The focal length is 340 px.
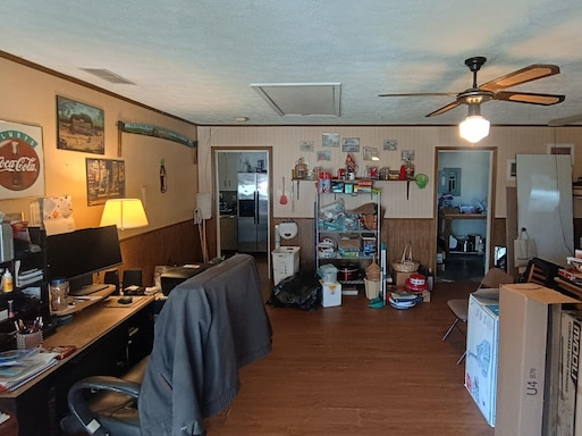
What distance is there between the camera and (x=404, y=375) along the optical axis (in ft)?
9.01

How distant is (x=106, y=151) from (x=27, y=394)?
209cm

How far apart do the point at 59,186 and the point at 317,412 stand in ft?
8.04

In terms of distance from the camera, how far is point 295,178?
4.94 meters

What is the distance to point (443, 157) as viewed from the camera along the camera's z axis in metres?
6.20

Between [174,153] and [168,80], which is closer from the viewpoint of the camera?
[168,80]

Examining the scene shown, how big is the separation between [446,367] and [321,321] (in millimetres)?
1392

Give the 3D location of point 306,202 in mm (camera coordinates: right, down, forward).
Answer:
(251, -235, 5070)

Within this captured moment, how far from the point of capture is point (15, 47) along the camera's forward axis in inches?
83.0

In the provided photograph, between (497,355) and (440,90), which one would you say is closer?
(497,355)

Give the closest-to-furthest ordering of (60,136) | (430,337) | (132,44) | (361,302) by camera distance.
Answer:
(132,44)
(60,136)
(430,337)
(361,302)

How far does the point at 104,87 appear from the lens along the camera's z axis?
9.97 ft

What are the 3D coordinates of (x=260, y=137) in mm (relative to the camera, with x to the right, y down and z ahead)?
(-435, -1183, 5020)

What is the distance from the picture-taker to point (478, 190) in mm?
6229

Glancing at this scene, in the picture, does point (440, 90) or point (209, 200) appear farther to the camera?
point (209, 200)

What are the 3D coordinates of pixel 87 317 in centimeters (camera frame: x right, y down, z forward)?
(-128, 63, 234)

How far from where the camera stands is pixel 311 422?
7.52 ft

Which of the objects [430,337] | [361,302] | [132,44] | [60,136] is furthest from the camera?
[361,302]

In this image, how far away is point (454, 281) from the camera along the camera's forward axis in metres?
5.09

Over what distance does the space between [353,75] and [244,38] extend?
0.95 m

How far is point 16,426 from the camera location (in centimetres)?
160

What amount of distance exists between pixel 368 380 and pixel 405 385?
0.28 metres

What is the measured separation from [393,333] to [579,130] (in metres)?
4.08
